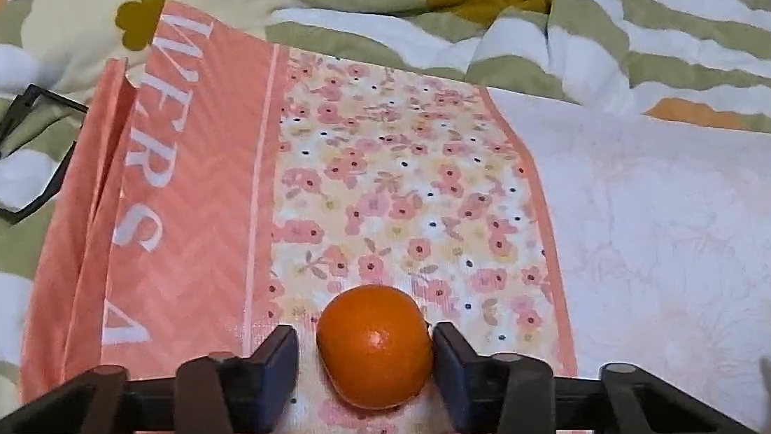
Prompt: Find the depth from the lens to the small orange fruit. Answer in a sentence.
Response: Seen from the camera, the small orange fruit lies at a depth of 14.1 cm.

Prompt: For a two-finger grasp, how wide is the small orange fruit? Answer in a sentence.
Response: The width across the small orange fruit works out to 3.1 cm.

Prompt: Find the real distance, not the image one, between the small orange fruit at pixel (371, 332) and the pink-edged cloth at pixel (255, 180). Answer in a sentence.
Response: The straight-line distance between the small orange fruit at pixel (371, 332) and the pink-edged cloth at pixel (255, 180) is 8.7 cm.

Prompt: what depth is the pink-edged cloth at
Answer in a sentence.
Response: The distance between the lens and the pink-edged cloth is 20.0 cm.

